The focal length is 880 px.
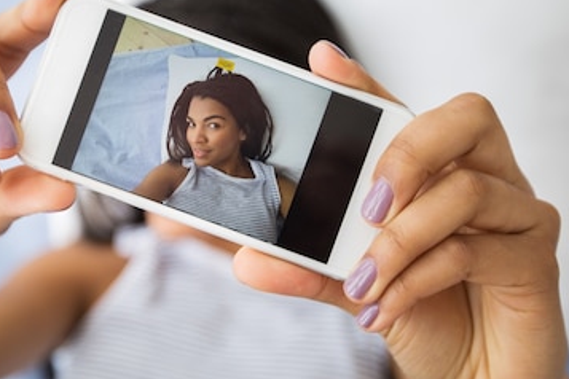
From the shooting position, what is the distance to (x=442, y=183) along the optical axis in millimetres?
442

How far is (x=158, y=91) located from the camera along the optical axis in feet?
1.44

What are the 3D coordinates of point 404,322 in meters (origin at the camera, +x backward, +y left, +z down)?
(-0.50, -0.07, 0.07)

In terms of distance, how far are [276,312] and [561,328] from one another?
1.09 ft

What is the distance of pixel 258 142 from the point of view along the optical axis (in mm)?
442

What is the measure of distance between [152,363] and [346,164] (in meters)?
0.40

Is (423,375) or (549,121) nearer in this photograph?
(423,375)

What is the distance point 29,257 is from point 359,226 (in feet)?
1.85

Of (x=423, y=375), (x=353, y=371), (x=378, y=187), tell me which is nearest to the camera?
(x=378, y=187)

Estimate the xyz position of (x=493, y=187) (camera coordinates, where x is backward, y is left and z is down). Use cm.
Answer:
(-45, -11, 0)

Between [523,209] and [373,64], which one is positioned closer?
[523,209]

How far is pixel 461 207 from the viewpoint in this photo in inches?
17.2

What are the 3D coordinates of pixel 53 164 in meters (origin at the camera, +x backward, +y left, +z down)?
(-0.44, 0.12, -0.01)

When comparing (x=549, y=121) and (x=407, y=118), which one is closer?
(x=407, y=118)

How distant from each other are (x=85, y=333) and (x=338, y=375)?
237 mm

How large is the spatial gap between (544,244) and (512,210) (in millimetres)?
36

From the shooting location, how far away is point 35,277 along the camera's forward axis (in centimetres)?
81

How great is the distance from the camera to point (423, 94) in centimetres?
78

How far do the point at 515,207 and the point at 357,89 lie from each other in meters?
0.10

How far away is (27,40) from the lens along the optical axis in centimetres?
50

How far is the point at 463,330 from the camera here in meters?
0.52

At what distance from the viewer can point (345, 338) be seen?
770mm

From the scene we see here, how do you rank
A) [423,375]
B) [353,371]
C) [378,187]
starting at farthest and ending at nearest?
1. [353,371]
2. [423,375]
3. [378,187]
